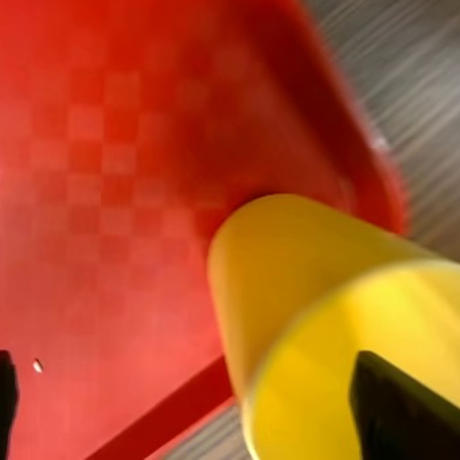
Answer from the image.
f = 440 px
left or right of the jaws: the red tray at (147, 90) Left.
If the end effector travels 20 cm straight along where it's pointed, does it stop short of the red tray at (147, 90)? No.
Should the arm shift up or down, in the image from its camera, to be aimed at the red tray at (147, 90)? Up.
